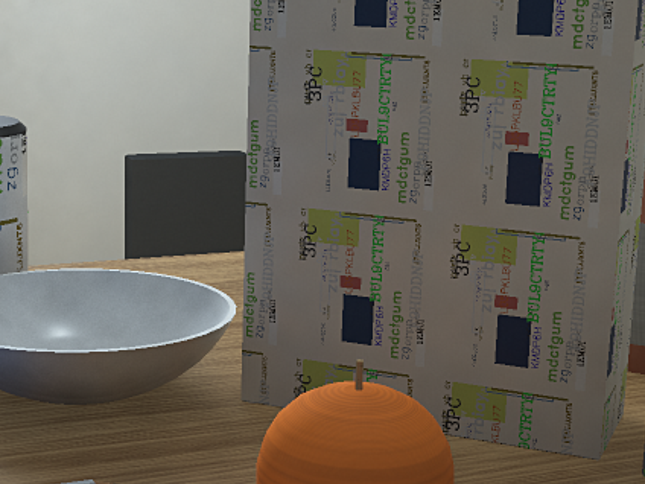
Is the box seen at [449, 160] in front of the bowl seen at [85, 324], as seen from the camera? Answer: Yep.
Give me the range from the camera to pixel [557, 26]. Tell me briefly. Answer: 55.8 centimeters from the camera.
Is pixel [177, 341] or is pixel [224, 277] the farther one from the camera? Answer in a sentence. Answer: Pixel [224, 277] is the more distant one.
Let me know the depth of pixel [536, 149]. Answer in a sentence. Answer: It's about 57.0 centimeters away.
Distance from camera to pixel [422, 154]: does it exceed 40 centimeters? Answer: Yep.
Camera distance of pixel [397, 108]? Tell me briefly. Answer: Somewhere near 58.8 centimeters.
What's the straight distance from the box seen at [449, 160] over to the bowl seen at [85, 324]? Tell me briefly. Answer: Looks like 23.0 centimeters.
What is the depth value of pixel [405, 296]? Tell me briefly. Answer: 60.3 centimeters or so.
